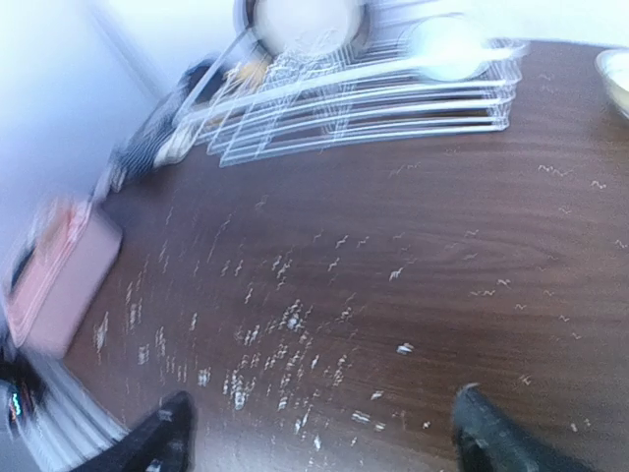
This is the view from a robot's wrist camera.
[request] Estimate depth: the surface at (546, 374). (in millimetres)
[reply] 194 mm from the camera.
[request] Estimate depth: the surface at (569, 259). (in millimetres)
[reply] 232 mm from the camera.
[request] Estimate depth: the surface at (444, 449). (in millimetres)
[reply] 194 mm from the camera.
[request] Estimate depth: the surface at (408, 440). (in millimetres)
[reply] 208 mm from the camera.
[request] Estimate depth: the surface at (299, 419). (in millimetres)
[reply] 245 mm from the camera.
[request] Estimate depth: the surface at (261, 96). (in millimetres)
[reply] 335 mm from the camera.
